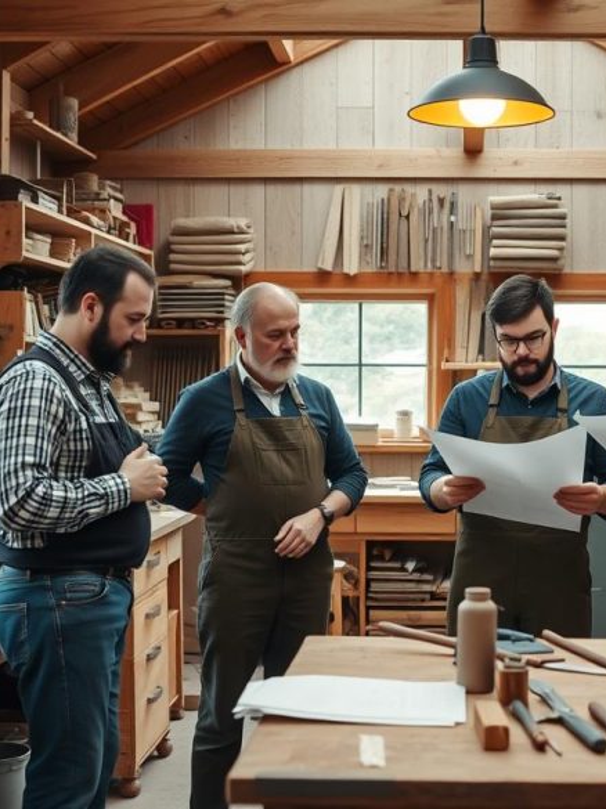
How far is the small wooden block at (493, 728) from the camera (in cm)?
180.7
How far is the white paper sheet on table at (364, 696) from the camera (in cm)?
204.1
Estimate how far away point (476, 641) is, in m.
2.150
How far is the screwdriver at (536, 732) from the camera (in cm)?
188.6
